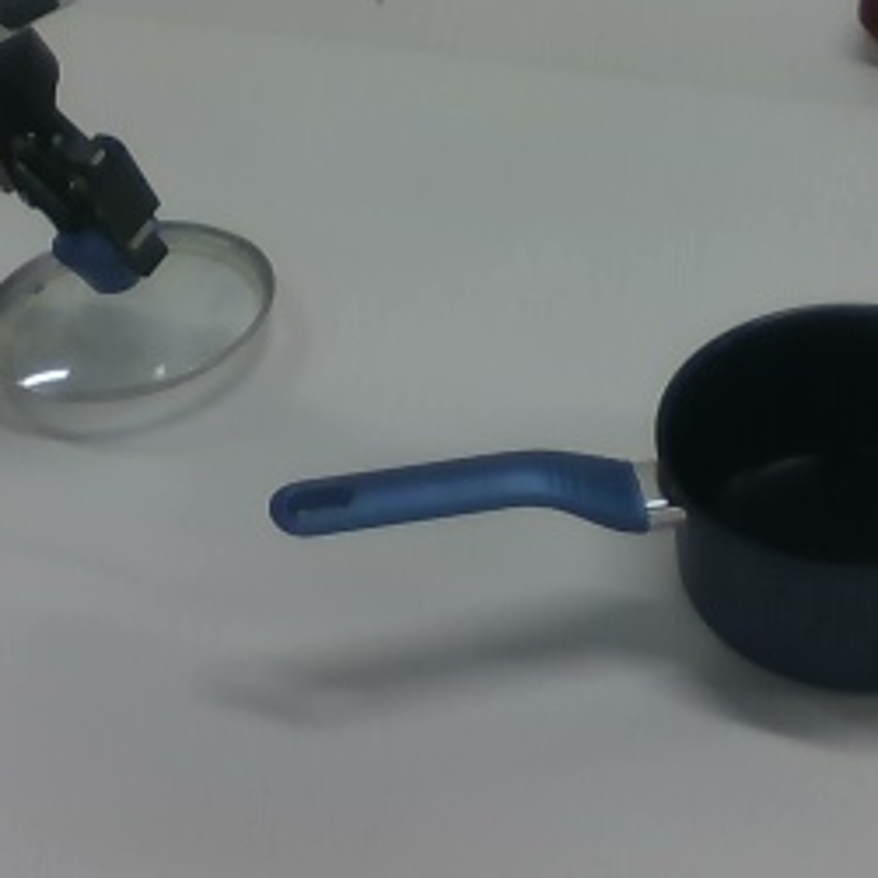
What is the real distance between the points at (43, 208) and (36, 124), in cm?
10.9
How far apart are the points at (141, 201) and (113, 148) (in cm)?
4.6
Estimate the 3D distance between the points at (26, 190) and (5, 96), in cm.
10.9
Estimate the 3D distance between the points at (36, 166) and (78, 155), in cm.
3.7
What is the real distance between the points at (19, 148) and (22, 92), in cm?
4.8
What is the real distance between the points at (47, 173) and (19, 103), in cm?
5.3
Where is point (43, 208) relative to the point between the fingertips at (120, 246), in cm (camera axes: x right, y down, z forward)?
-4.2, -2.1, -0.5
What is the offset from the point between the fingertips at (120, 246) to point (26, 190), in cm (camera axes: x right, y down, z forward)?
-4.9, -3.1, -2.2
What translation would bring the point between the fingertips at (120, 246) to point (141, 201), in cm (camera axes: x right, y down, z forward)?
1.7, -2.7, -7.1
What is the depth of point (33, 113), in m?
1.065
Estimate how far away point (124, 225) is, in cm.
109.1
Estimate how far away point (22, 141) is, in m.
1.083
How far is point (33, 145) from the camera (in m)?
1.077
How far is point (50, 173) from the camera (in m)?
1.097
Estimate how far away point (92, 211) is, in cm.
110.7
